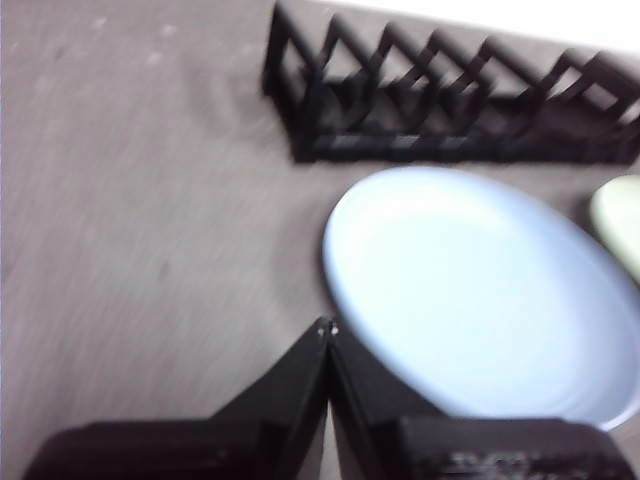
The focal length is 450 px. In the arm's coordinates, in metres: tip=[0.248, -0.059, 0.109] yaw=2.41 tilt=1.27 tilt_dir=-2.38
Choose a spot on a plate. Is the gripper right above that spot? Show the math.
Plate: pixel (476, 292)
Going straight down, the gripper lands at: (277, 471)
Gap right in the image ≈ 0.117 m
Gap up in the image ≈ 0.121 m
Image right, in the arm's axes = (cos(yaw), sin(yaw)) = (cos(2.41), sin(2.41)) = (-0.744, 0.668)
Image up, in the arm's axes = (-sin(yaw), cos(yaw)) = (-0.668, -0.744)
Move = gap right × image right + gap up × image up = 0.117 × (-0.744, 0.668) + 0.121 × (-0.668, -0.744) = (-0.168, -0.012) m
Target = tip + move = (0.248, -0.059) + (-0.168, -0.012) = (0.080, -0.071) m
Distance to move = √((-0.168)² + (-0.012)²) = 0.168 m
Lined up (within 0.02 m)? 0.168 ≥ 0.02, so no
